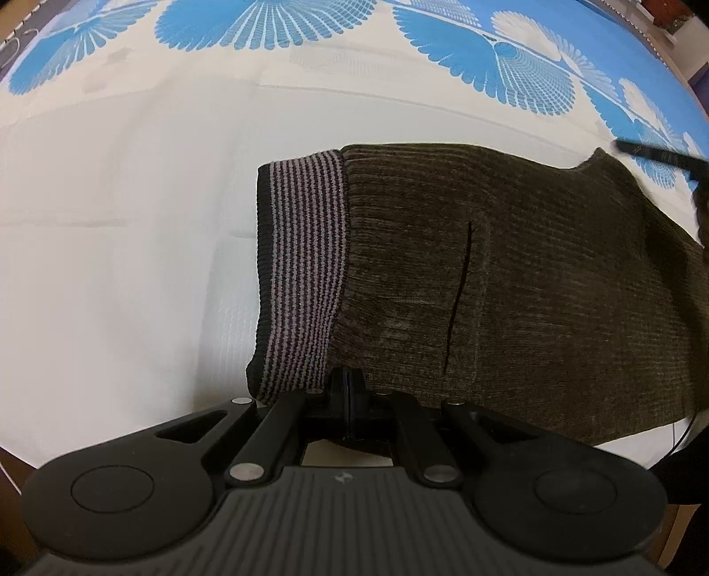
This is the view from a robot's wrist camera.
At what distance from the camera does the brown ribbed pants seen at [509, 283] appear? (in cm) 19.9
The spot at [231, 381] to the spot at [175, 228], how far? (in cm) 11.5
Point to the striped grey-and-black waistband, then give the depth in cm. [301, 275], 16.0 centimetres
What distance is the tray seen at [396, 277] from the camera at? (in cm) not in this picture
